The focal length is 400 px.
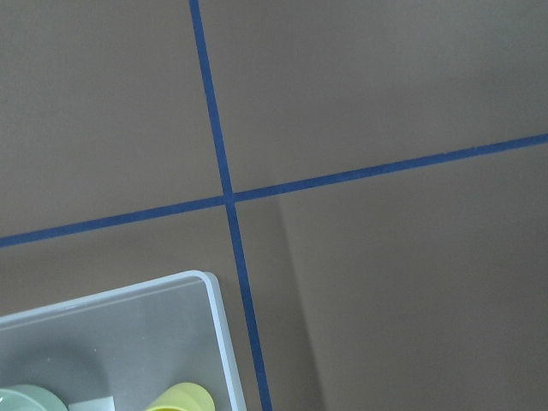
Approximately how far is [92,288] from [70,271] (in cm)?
2.8

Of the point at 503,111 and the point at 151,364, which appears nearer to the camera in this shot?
the point at 151,364

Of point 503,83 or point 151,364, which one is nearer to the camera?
point 151,364

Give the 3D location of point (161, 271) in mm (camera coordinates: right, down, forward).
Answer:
(-115, 64, 405)

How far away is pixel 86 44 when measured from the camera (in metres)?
0.420

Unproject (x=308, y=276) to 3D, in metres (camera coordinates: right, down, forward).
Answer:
(0.035, 0.070, 0.407)

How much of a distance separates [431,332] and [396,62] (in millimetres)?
284

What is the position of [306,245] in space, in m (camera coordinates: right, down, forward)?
(0.033, 0.039, 0.410)

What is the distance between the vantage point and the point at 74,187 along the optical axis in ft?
1.342

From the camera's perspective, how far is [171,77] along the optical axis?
0.419 m

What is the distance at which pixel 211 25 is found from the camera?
424 mm

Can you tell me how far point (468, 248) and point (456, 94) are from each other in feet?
0.537

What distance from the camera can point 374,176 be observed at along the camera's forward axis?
16.39 inches

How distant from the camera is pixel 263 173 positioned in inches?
16.31

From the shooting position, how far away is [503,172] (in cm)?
41.9

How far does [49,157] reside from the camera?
0.411m

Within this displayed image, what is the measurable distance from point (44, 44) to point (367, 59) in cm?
34.2

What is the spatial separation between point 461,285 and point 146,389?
13.16 inches

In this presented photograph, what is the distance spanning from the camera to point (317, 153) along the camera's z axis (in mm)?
417

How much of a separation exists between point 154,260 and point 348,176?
0.712ft
